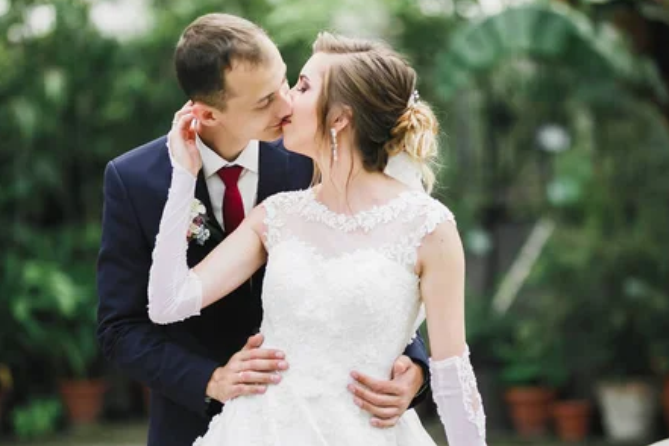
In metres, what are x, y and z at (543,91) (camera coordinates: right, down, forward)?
(1.53, -0.96, 8.94)

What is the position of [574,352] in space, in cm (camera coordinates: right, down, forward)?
(160, 86, 814)

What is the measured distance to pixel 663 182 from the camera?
28.1 ft

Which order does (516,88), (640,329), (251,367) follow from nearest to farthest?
(251,367) < (640,329) < (516,88)

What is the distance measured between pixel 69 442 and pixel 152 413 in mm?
5808

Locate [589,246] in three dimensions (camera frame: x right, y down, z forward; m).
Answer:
(1.71, 0.16, 8.19)

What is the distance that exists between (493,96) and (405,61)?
6.91 meters

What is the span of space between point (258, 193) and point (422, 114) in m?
0.48

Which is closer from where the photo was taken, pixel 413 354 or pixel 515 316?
pixel 413 354

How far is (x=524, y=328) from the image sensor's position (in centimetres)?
832

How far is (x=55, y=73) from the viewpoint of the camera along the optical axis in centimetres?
883

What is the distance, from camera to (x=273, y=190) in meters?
2.91

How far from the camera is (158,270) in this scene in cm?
255

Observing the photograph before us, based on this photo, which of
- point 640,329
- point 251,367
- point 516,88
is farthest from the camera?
point 516,88

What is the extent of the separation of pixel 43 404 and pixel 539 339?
353 cm

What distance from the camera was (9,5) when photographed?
8.90m

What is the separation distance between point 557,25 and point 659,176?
5.43 ft

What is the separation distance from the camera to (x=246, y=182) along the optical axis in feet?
9.55

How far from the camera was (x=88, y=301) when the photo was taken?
347 inches

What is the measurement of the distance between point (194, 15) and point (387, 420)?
23.7ft

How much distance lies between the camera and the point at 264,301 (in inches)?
101

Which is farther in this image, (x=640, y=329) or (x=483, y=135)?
(x=483, y=135)

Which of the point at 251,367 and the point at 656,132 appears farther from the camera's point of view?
the point at 656,132
